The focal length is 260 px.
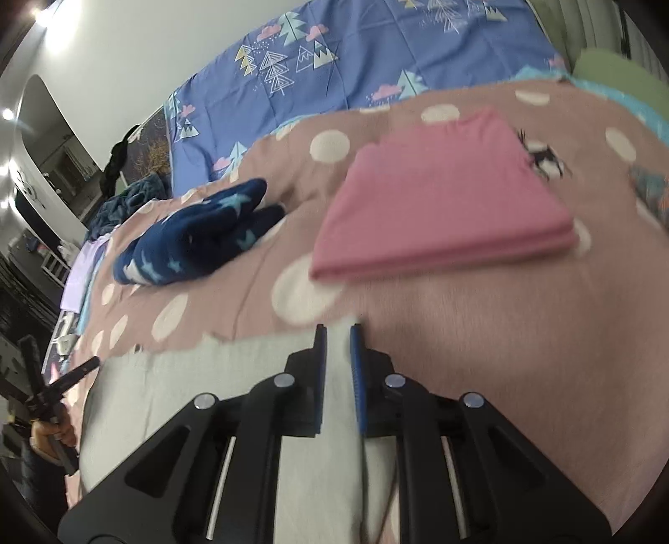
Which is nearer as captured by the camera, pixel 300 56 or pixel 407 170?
pixel 407 170

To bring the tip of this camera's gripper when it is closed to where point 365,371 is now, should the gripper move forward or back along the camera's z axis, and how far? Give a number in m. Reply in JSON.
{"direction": "back", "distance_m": 0.040}

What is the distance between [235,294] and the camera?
0.230m

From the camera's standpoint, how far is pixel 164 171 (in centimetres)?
90.5

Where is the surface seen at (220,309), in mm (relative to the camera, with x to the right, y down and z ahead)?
(-108, 41, 221)

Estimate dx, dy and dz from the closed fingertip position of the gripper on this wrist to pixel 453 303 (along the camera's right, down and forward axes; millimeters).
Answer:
(67, -15, 9)

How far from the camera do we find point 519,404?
0.086m

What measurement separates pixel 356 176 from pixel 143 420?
13.58 inches

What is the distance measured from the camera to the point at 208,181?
0.776m

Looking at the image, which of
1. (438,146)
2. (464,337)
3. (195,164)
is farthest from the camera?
(195,164)

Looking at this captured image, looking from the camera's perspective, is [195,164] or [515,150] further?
[195,164]

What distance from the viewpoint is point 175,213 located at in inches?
12.15

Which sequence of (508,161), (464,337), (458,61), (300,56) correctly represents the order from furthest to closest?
(300,56) > (458,61) > (508,161) > (464,337)

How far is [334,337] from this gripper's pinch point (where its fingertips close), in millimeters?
22

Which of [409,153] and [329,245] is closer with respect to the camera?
[329,245]

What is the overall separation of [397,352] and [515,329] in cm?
6.8

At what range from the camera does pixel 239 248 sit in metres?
0.327

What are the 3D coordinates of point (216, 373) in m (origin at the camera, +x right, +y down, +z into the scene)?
(-0.093, 0.084, 0.172)

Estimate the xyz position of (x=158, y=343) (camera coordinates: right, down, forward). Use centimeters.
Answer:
(-20.4, 8.9, 23.4)

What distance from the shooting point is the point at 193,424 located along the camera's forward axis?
5.5 cm

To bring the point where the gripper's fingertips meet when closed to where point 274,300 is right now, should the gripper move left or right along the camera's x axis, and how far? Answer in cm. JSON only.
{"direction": "left", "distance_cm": 5.0}

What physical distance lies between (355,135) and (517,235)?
1.136 feet

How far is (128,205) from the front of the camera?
0.832m

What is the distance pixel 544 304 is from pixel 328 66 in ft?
2.699

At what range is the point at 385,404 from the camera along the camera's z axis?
2.89 inches

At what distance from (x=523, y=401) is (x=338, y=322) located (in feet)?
0.388

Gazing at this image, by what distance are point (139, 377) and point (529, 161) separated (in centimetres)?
46.7
